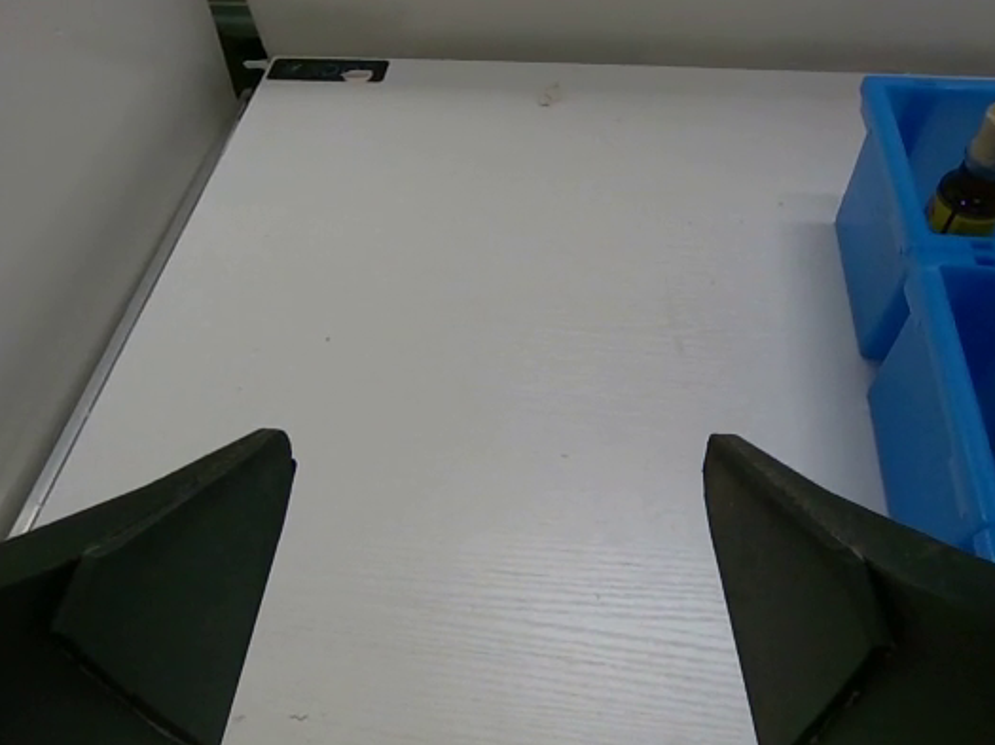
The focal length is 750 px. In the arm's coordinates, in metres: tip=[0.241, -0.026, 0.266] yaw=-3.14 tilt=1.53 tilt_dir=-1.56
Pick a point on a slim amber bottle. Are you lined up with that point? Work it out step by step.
Slim amber bottle: at (971, 201)
Spot straight below the gripper: (512, 725)
Offset right in the picture ≈ 0.244 m
Offset up in the picture ≈ 0.235 m
Picture right, in the arm's axes = (cos(yaw), sin(yaw)) = (cos(-3.14), sin(-3.14)) = (-1.000, -0.002)
Picture up, in the arm's axes = (-sin(yaw), cos(yaw)) = (0.002, -1.000)
Move = offset right * picture right + offset up * picture up = 0.244 * (-1.000, -0.002) + 0.235 * (0.002, -1.000) = (-0.244, -0.235) m
New position = tip + move = (0.241, -0.026) + (-0.244, -0.235) = (-0.003, -0.261) m
Length of the move = sqrt((-0.244)^2 + (-0.235)^2) = 0.339 m
Lined up (within 0.02 m)? 0.339 >= 0.02, so no
